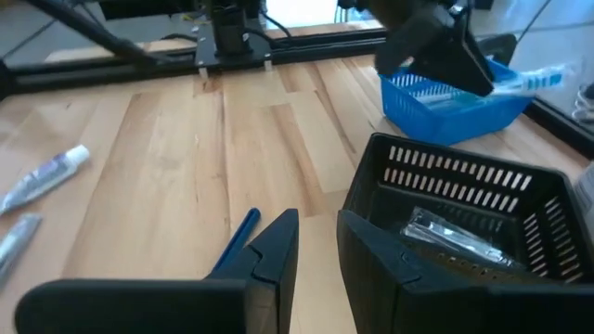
Turn the photo upside down with a half-turn. Is the blue razor at (233, 243) then to the left or right of the pale-blue toothbrush at (529, 82)?
right
If a waterline drawn on the image rose steadily from its bottom edge, which of the pale-blue toothbrush at (529, 82) or the blue razor at (233, 243) would it reach last?
the pale-blue toothbrush
If someone viewed this photo upside down, would the blue razor at (233, 243) look higher than the pale-blue toothbrush at (529, 82) to them?
yes
Which piece, left or right, would the blue razor at (233, 243) land in if the picture were sliced top to bottom at a point between the pale-blue toothbrush at (529, 82) and the blue razor at (233, 243)?
left
